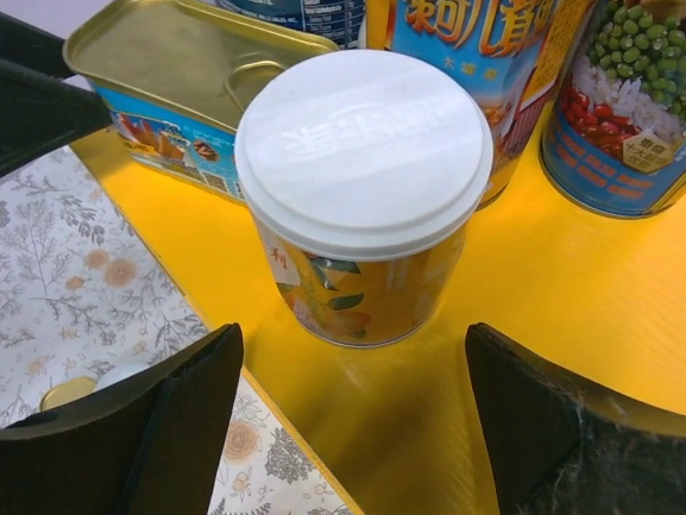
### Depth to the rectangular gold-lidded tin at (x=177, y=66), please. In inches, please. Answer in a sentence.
In camera coordinates, the rectangular gold-lidded tin at (x=177, y=66) has a depth of 6.5 in.

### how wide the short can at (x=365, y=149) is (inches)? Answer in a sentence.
The real width of the short can at (x=365, y=149) is roughly 2.4 in.

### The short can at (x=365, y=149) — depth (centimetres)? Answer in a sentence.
The z-distance from the camera to the short can at (x=365, y=149) is 11.3 cm.

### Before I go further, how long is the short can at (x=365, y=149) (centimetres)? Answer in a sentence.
At its longest, the short can at (x=365, y=149) measures roughly 9.1 cm.

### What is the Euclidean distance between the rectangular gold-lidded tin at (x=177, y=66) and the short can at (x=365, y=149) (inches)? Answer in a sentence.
From the rectangular gold-lidded tin at (x=177, y=66) to the short can at (x=365, y=149) it is 3.8 in.

